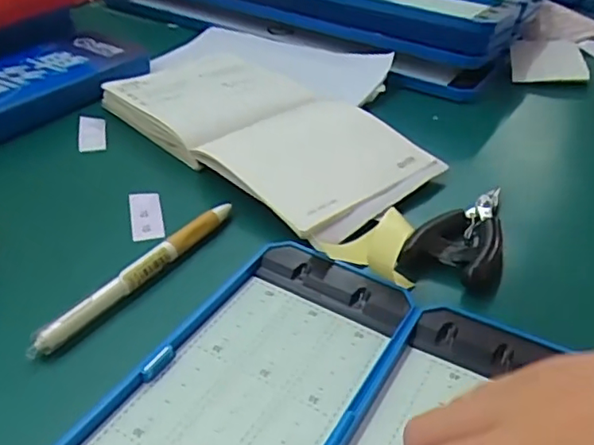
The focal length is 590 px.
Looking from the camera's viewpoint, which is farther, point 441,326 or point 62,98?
point 62,98

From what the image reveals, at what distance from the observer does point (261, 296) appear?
0.300 metres

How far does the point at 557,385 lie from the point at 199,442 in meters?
0.136

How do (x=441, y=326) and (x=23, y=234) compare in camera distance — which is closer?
(x=441, y=326)

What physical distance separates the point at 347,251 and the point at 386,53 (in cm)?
26.5

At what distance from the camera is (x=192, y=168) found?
40.6 centimetres

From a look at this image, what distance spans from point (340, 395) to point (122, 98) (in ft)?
0.991

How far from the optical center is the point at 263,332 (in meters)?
0.281

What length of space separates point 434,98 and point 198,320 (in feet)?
1.090

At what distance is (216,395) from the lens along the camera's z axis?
0.823 feet

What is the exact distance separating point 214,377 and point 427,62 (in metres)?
0.387

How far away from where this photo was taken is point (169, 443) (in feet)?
0.762

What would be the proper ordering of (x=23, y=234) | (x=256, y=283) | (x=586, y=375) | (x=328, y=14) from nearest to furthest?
(x=586, y=375), (x=256, y=283), (x=23, y=234), (x=328, y=14)

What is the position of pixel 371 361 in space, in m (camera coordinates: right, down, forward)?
(0.034, 0.064, 0.268)

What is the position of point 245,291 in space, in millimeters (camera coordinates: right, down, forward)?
(-27, 35, 302)

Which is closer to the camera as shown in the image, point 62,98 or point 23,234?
point 23,234

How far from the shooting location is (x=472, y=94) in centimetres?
51.3

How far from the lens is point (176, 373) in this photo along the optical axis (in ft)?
0.847

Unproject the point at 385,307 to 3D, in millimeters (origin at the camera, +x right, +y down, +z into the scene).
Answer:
(44, 42, 290)

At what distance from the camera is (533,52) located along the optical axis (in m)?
0.608

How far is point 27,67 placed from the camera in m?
0.482

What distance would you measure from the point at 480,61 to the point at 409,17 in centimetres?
7.7

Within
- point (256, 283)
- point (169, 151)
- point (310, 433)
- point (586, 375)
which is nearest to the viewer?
point (586, 375)
